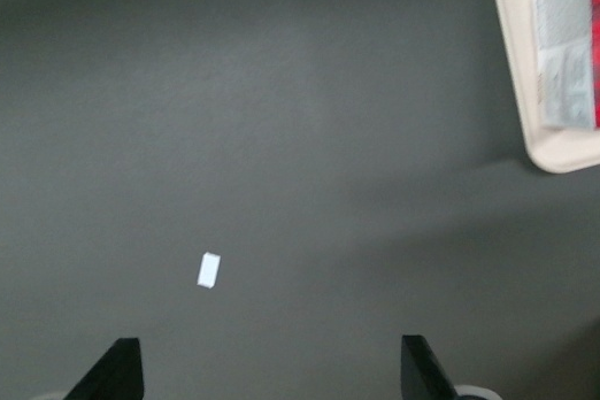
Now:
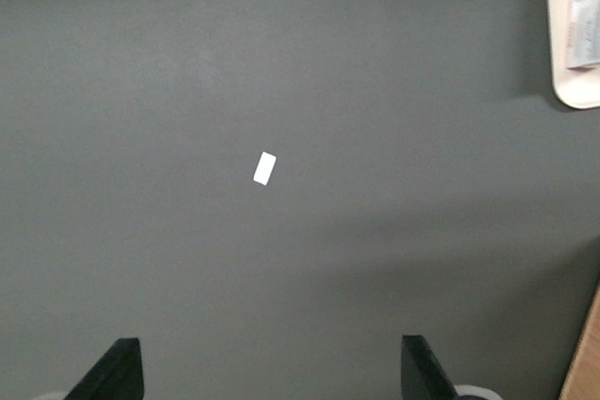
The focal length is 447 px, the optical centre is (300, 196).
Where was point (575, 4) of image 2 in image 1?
[540, 52]
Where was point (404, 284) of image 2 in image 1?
[379, 381]
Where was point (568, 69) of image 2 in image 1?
[541, 128]
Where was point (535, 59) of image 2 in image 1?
[500, 119]
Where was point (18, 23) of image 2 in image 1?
out of view
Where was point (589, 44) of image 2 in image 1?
[558, 104]
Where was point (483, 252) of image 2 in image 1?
[467, 340]
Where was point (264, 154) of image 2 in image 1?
[207, 255]
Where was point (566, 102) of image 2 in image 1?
[544, 166]
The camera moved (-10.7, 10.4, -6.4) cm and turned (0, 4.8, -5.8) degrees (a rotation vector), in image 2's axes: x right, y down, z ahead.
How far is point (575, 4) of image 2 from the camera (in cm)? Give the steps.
In image 1: (540, 52)
Lens distortion: small
With the camera's turn undone = (540, 52) rotated by (0, -4.8, 5.8) degrees = (506, 80)
Parallax in y = 80 - 4 = 76 px
Pixels from centre = 80 - 196 = -116 px
Depth = (focal length × move down - pixels from centre × move ahead) / parallax = (447 × 10.4 - (-116) × (-6.4)) / 76 = (4648.8 - 742.4) / 76 = 3906.4 / 76 = 51.4 cm
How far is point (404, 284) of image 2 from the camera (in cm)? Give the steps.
In image 1: (379, 381)
Lens distortion: small
With the camera's turn undone = (379, 381) rotated by (0, -4.8, 5.8) degrees = (322, 384)
Parallax in y = 384 - 284 = 100 px
Pixels from centre = 384 - 196 = 188 px
Depth = (focal length × move down - pixels from centre × move ahead) / parallax = (447 × 10.4 - 188 × (-6.4)) / 100 = (4648.8 - (-1203.2)) / 100 = 5852 / 100 = 58.5 cm
